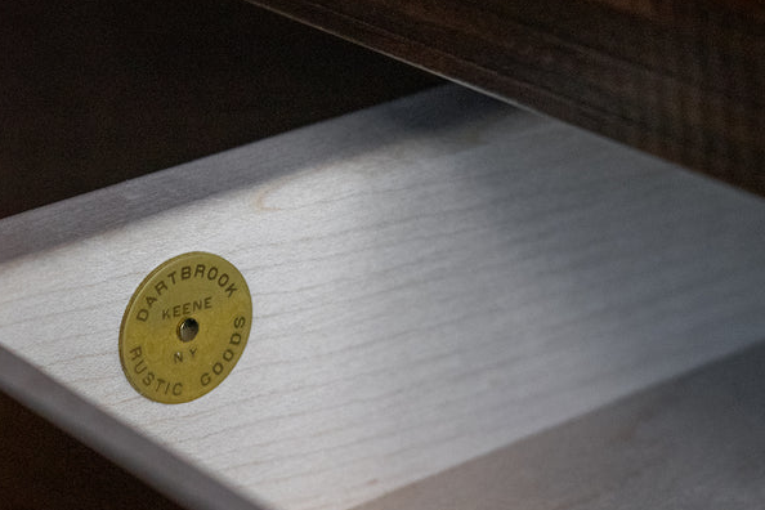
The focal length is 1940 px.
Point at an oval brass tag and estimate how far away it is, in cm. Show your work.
Pixel: (186, 327)
Opposite edges: (147, 397), (223, 258)
Size in the image = √((223 − 147)² + (397 − 258)²) = 158 px
True size ≈ 3.1 cm
Depth = focal length × true size / size in the image = 1940 × 3.1 / 158 = 38.1 cm
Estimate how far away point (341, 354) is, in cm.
42.1
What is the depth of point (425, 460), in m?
0.446
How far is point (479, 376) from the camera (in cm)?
45.2
